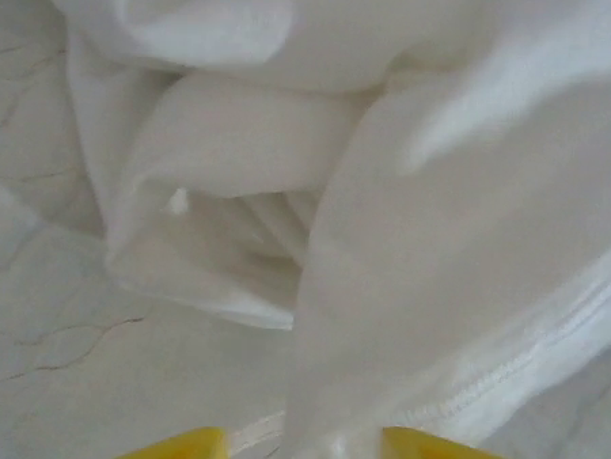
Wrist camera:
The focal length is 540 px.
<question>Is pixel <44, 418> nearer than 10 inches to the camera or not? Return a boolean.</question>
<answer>True</answer>
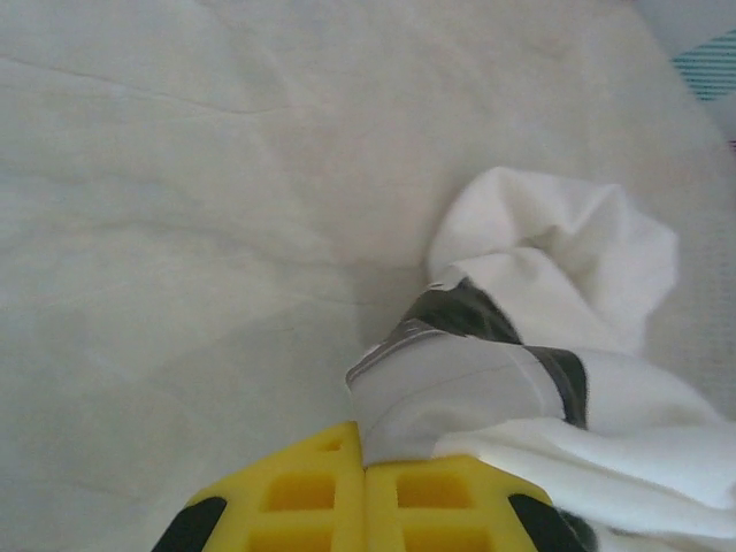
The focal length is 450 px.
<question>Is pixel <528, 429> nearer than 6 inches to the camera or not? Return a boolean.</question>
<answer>True</answer>
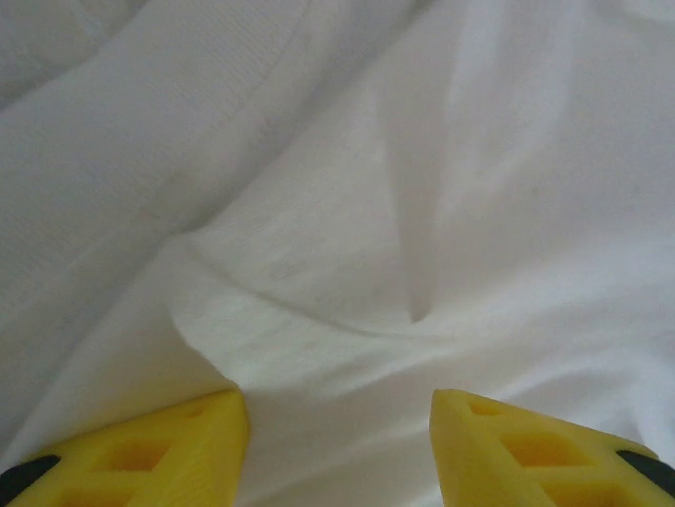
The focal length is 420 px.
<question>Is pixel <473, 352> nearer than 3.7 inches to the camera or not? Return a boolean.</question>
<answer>False</answer>
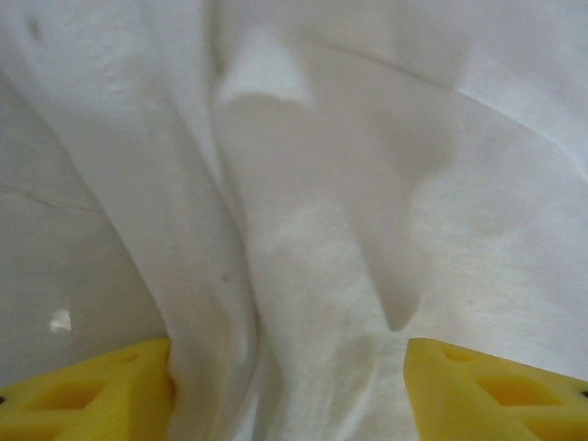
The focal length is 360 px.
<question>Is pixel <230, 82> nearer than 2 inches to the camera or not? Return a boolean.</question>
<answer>False</answer>
